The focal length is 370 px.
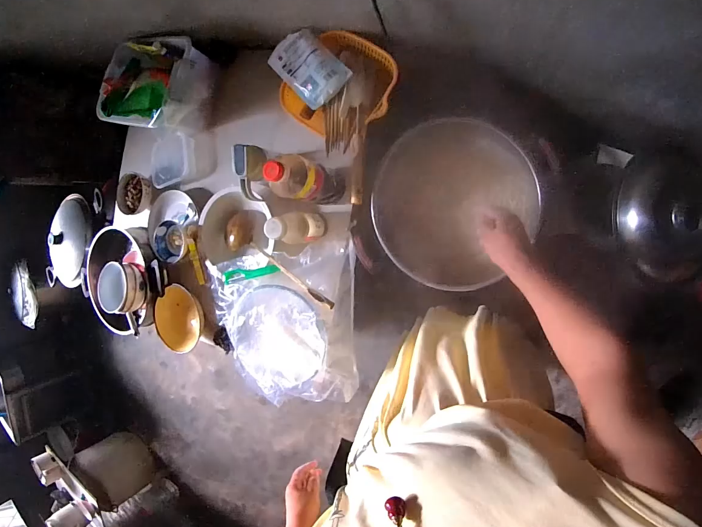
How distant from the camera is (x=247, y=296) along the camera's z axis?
31.53 inches

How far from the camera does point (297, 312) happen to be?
29.69 inches

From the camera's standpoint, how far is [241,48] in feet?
2.50

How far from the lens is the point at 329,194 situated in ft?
2.46

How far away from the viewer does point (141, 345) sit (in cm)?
179.1

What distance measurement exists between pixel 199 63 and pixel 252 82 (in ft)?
0.48

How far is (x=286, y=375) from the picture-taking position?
0.77 meters

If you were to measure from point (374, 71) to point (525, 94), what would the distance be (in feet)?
1.03

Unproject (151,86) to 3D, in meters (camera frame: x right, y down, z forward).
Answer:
(-0.497, -0.432, 0.746)

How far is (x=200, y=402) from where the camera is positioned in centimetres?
173.6

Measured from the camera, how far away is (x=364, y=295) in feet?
4.97

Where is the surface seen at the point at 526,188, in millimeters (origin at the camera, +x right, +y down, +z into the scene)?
(360, -153, 691)

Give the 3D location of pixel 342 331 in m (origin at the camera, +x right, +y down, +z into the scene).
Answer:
(-0.018, 0.146, 0.795)

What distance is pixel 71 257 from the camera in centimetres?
109.3

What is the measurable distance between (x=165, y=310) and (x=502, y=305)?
0.92 m

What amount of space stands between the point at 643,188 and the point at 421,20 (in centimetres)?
54.6

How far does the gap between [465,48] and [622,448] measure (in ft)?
2.34
